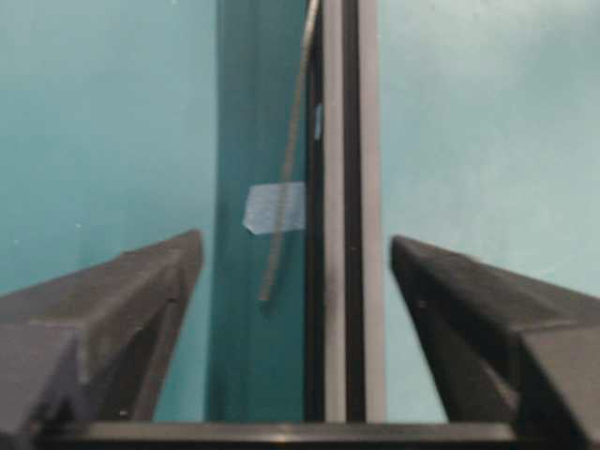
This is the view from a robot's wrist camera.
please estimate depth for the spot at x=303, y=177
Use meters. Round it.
0.22 m

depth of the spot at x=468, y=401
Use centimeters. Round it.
12 cm

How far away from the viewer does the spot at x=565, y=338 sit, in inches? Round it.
4 in

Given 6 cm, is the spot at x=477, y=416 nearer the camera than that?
No

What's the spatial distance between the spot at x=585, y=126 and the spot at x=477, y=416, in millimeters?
194 mm

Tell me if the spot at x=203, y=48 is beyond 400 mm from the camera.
No

